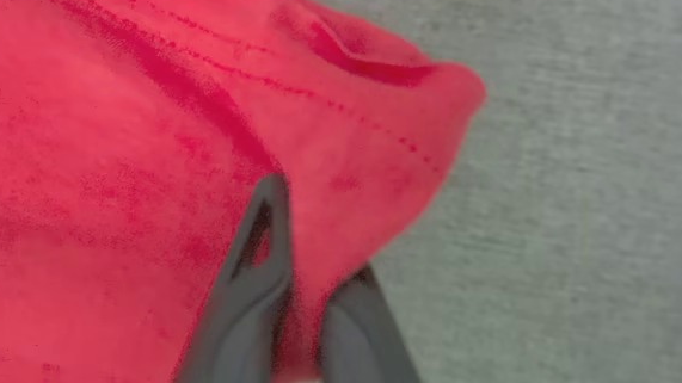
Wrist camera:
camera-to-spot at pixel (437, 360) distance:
14.9 centimeters
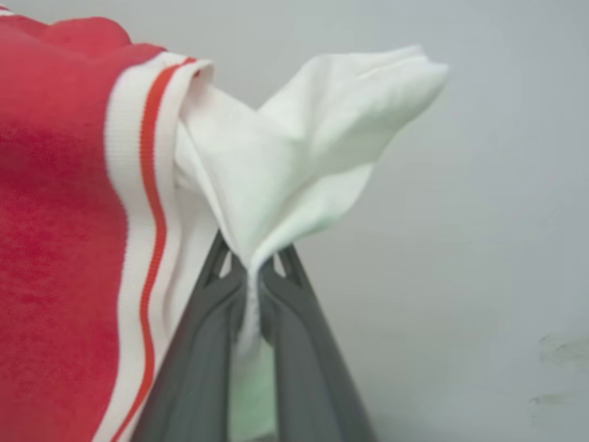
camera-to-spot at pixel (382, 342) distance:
42.3 centimeters
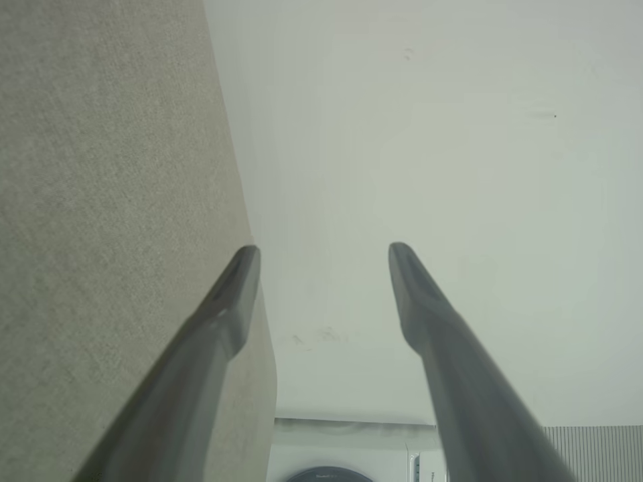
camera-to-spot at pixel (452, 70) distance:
51.5 centimeters
